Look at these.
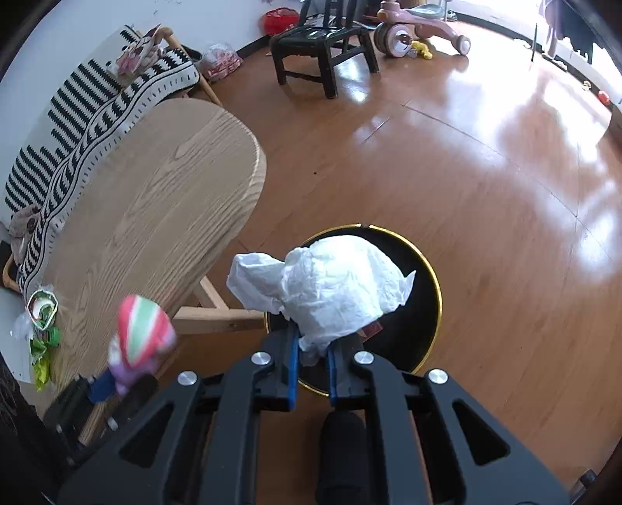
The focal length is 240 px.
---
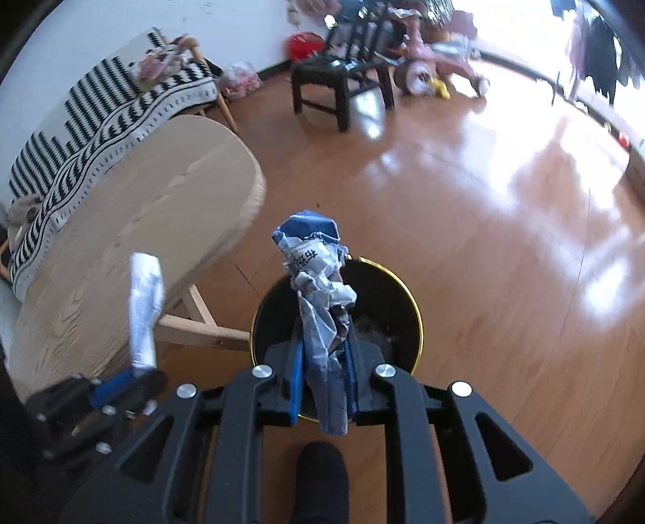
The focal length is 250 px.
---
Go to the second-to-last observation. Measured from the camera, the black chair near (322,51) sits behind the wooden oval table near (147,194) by 47.2 centimeters.
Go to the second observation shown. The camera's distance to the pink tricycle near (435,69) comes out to 103.7 centimeters.
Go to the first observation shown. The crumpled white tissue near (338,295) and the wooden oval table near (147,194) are 26.1 centimeters apart.
